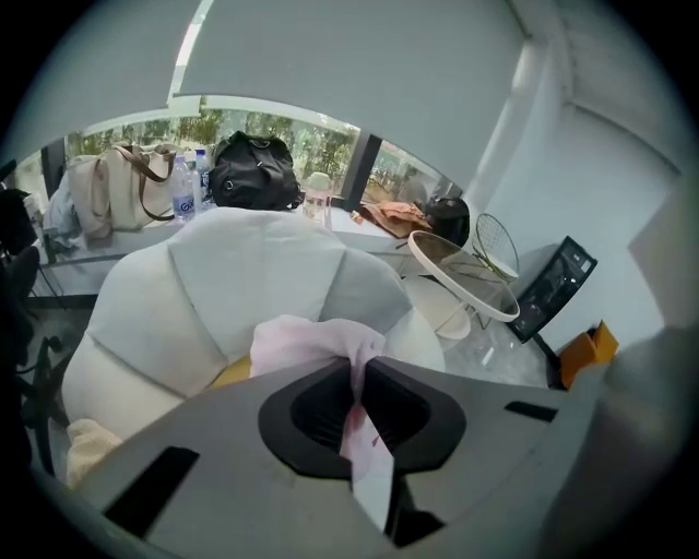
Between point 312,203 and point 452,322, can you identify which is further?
point 452,322

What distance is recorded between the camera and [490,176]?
2.977ft

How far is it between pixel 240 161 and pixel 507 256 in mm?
1852

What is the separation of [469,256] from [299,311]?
970 mm

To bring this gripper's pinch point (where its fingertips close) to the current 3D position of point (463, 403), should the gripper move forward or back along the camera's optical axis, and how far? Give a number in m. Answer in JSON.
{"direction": "back", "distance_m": 0.060}

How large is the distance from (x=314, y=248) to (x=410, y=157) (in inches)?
43.49

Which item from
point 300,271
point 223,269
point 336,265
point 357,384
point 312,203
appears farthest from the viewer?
point 312,203

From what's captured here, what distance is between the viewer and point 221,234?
1.065ft

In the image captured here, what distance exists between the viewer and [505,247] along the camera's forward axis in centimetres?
110.0

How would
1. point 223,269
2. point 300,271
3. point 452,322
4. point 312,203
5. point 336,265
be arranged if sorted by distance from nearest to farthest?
point 223,269, point 300,271, point 336,265, point 312,203, point 452,322

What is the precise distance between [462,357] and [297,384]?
1.12 metres

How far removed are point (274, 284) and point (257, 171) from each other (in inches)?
16.83

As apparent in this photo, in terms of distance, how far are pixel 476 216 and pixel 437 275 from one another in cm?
98.9

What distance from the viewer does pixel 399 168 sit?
103.3 cm

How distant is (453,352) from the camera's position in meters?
0.85

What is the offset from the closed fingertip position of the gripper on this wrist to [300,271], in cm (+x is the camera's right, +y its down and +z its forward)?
(-14.7, -7.0, 31.5)

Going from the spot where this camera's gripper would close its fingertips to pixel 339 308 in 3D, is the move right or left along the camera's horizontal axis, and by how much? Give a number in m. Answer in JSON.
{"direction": "left", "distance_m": 0.048}

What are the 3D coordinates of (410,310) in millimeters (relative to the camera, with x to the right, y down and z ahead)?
(172, 101, 482)

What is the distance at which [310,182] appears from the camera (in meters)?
0.53

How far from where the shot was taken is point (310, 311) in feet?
1.44

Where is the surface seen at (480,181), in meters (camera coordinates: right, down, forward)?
(0.976, -0.741, 0.985)

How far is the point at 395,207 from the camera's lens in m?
0.86

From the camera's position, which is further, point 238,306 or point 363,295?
point 363,295

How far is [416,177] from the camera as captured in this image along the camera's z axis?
114.7 cm

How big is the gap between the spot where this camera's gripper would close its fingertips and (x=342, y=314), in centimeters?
33.5

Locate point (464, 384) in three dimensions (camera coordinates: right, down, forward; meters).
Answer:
(0.053, 0.051, 0.061)

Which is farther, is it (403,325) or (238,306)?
(403,325)
